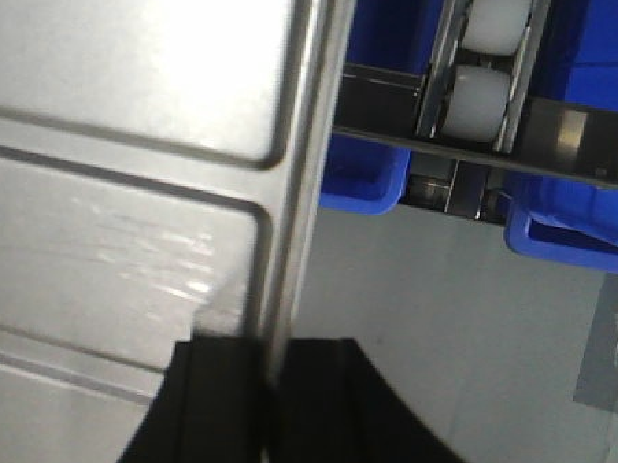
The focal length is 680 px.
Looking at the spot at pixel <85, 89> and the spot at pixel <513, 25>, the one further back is the spot at pixel <513, 25>.
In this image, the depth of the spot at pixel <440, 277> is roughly 38.3 inches.
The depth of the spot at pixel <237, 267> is 4.9 inches.
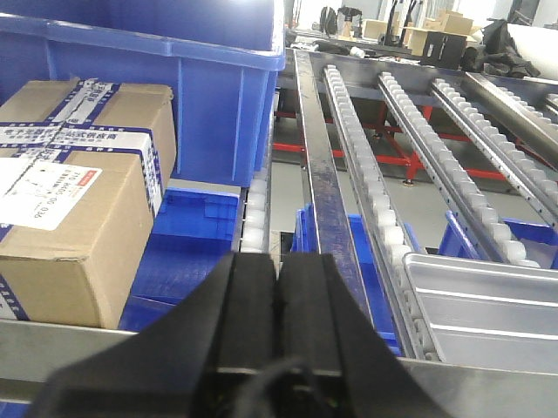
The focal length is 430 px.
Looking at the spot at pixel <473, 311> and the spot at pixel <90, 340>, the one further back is the spot at pixel <473, 311>.
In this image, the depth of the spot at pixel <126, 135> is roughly 15.2 inches.
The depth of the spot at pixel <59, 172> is 13.4 inches.
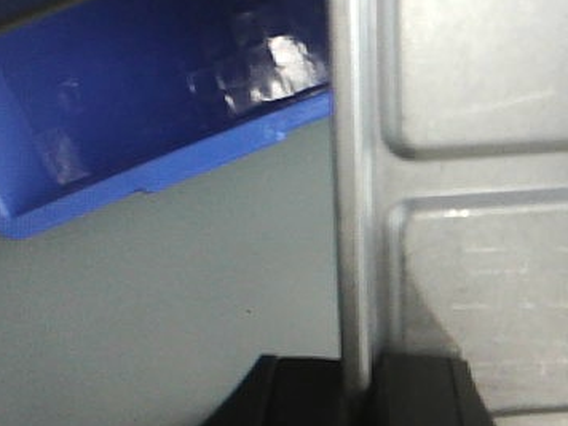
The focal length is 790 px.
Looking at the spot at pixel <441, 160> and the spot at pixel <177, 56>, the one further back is the spot at pixel <177, 56>.
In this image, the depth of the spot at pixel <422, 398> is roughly 3.6 inches.
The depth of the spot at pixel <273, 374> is 3.9 inches.
